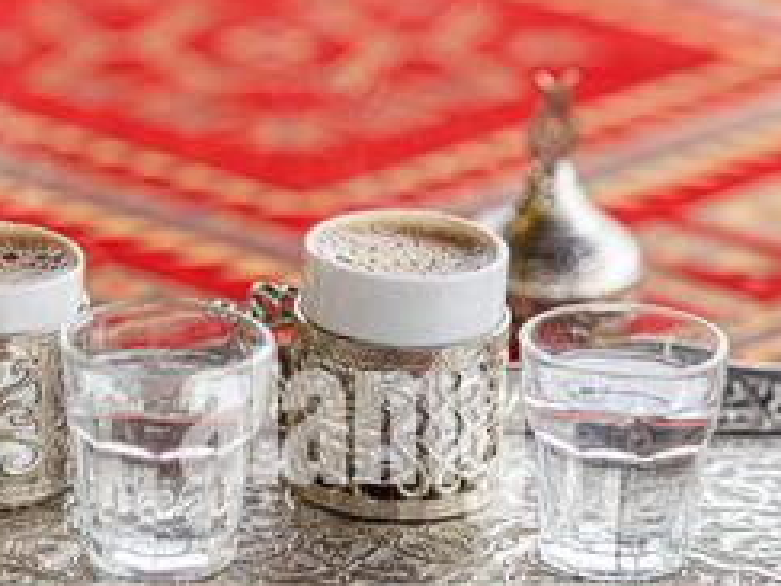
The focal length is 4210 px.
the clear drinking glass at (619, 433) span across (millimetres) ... 45
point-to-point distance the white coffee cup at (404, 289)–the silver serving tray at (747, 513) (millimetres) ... 118
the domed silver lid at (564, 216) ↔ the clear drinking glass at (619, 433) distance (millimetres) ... 234
